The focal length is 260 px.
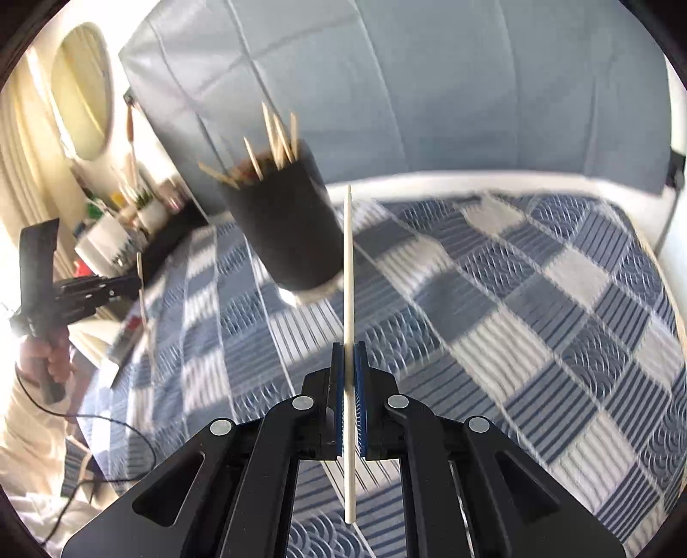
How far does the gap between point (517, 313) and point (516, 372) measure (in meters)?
0.064

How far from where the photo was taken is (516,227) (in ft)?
0.948

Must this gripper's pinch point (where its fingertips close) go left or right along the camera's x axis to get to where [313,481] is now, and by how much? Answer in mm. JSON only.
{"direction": "left", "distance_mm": 26}

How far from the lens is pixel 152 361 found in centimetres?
33.8

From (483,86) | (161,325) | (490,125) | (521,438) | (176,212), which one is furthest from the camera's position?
(176,212)

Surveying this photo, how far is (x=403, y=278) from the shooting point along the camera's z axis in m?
0.296

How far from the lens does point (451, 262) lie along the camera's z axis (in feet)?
0.945

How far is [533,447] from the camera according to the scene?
0.446ft

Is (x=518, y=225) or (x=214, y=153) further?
(x=214, y=153)

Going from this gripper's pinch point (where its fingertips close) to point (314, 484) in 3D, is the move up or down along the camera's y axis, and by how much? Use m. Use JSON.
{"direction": "down", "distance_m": 0.130}

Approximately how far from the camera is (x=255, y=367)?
0.906 feet

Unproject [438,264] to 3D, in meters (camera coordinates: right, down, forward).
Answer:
(0.109, -0.024, 0.288)

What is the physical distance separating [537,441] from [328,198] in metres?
0.310

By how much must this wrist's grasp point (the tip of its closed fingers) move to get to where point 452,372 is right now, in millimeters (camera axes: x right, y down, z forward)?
(94, 39, 78)

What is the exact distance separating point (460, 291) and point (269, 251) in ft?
0.685

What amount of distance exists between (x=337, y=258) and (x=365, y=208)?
6.03 inches

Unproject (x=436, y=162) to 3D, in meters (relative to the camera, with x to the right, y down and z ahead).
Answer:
(0.163, -0.214, 0.402)

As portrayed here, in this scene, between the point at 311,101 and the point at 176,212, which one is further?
the point at 176,212

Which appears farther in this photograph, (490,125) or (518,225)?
(490,125)

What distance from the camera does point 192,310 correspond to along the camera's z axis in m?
0.392

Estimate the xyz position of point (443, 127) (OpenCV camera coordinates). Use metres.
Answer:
(0.163, -0.255, 0.349)

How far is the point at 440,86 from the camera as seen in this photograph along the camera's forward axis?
295 mm

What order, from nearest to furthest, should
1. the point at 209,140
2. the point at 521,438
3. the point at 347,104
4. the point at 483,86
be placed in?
1. the point at 521,438
2. the point at 483,86
3. the point at 347,104
4. the point at 209,140

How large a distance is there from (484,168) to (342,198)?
0.265 meters

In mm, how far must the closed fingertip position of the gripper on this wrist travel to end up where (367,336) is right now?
135

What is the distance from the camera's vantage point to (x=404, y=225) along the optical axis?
0.360 metres

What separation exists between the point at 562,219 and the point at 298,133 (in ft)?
1.511
